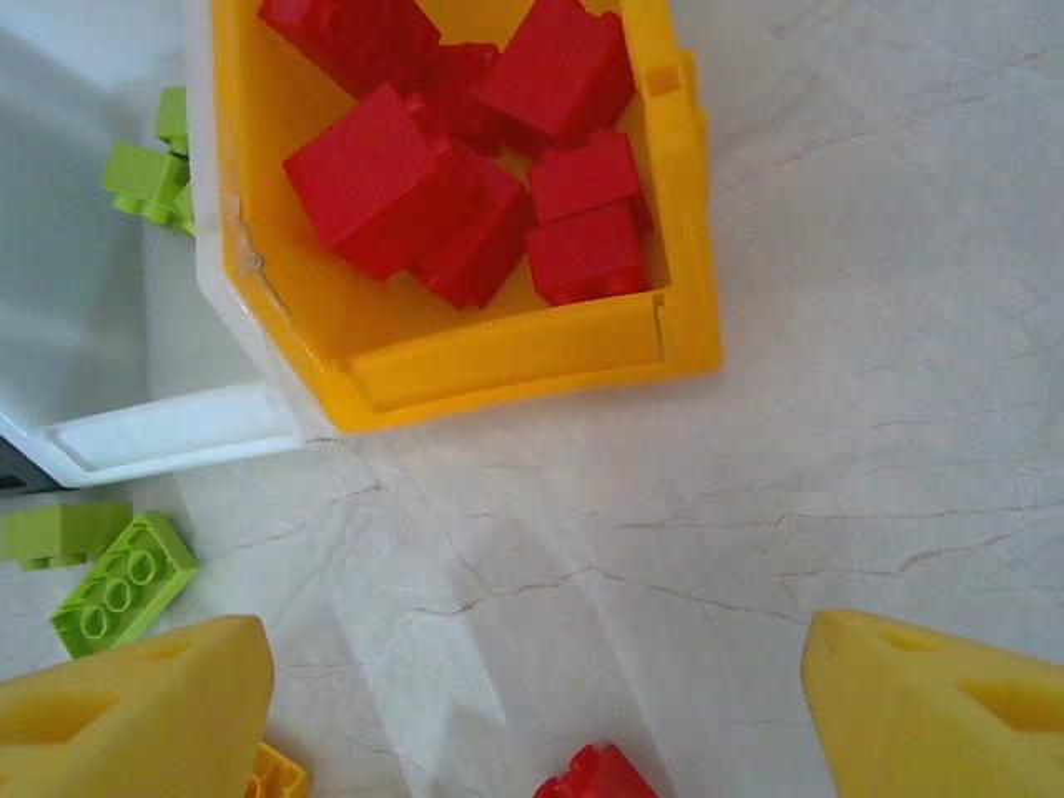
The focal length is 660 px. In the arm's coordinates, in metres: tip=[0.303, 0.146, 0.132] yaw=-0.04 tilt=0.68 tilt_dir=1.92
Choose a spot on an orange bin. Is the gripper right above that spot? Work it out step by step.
Orange bin: at (499, 358)
Spot straight below the gripper: (645, 570)
Gap right in the image: about -0.032 m
Gap up in the image: about 0.062 m
Image right, in the arm's axes = (cos(yaw), sin(yaw)) = (cos(-0.04), sin(-0.04)) = (0.999, -0.040)
Image up, in the arm's axes = (-sin(yaw), cos(yaw)) = (0.040, 0.999)
Move = gap right * image right + gap up * image up = -0.032 * (0.999, -0.040) + 0.062 * (0.040, 0.999) = (-0.029, 0.063) m
Goal = tip + move = (0.303, 0.146) + (-0.029, 0.063) = (0.274, 0.209) m
Distance to move = sqrt((-0.029)^2 + 0.063^2) = 0.069 m
Lined up (within 0.02 m)? 0.069 >= 0.02, so no
